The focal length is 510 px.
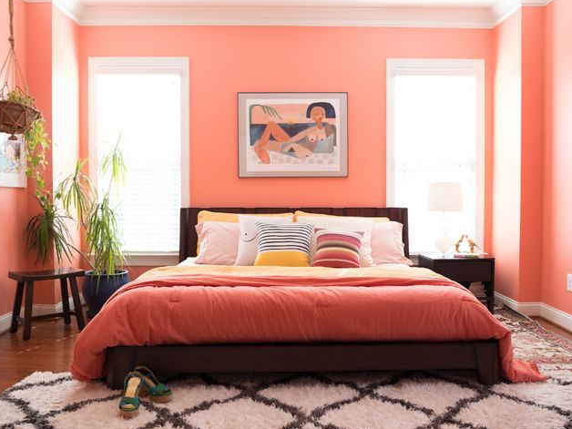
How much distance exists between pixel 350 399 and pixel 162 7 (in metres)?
4.10

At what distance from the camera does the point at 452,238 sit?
192 inches

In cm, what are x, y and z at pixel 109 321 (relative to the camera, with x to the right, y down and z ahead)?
(-94, 57, 276)

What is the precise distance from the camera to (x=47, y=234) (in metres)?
4.44

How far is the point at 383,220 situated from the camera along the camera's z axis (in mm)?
4865

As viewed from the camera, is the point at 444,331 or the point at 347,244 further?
the point at 347,244

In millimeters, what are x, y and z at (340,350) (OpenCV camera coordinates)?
(297, 741, 2800)

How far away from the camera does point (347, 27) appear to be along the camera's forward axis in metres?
5.08

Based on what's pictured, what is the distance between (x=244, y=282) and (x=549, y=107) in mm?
3213

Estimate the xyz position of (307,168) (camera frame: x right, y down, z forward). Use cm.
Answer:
(21, -46, 508)

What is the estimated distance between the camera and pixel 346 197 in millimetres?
5130

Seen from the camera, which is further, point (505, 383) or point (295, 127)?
point (295, 127)

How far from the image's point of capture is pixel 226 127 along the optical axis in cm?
510

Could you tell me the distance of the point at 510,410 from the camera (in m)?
2.47

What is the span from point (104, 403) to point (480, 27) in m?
4.72

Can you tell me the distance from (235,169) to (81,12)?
2136mm

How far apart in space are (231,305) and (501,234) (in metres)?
3.22

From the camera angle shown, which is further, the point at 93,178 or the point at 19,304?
the point at 93,178

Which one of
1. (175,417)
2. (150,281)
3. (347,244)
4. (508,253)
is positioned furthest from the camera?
(508,253)

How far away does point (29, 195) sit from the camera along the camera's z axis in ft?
15.1

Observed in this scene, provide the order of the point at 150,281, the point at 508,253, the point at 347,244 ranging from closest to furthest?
the point at 150,281, the point at 347,244, the point at 508,253

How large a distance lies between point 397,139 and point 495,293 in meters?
1.83

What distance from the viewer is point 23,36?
4.57 meters
